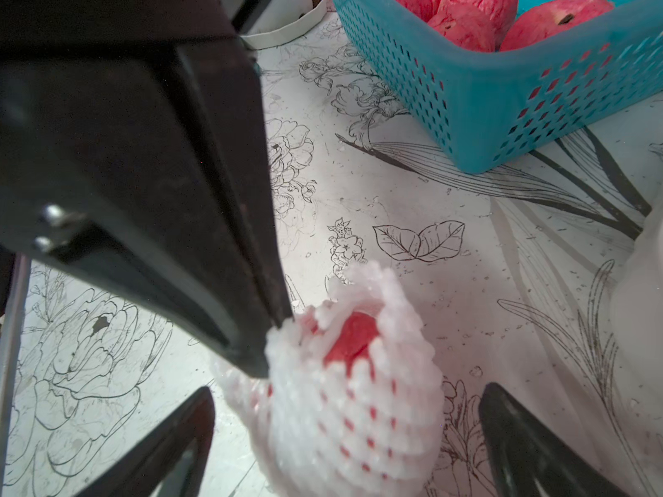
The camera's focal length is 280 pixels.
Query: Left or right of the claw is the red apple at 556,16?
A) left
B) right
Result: B) right
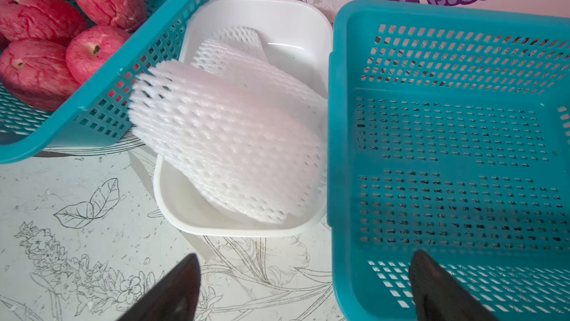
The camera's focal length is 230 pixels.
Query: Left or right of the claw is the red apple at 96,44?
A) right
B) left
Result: B) left
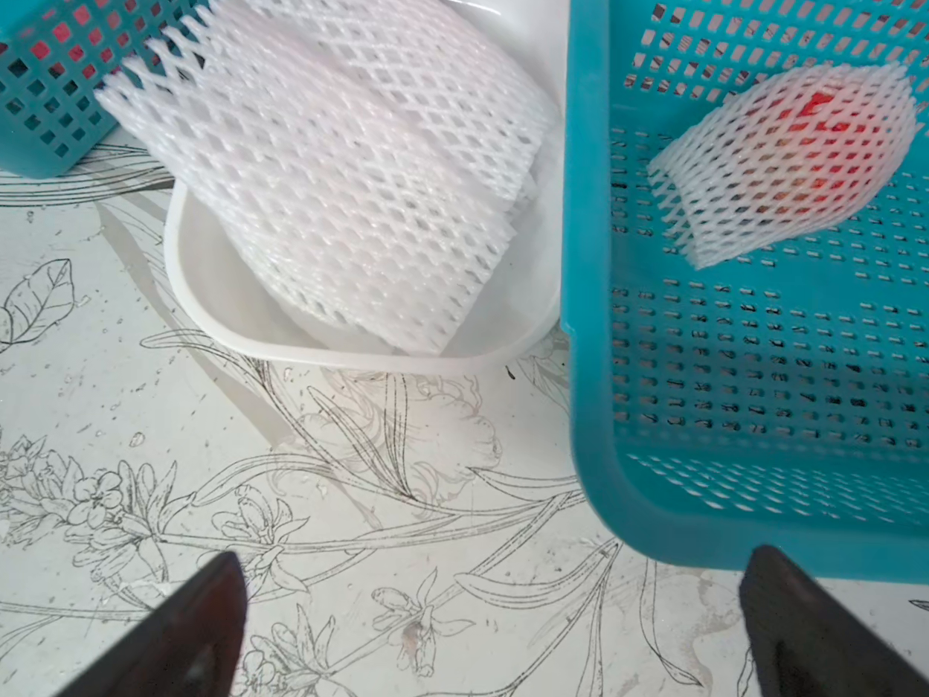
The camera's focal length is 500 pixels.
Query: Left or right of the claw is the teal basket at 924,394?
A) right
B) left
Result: A) right
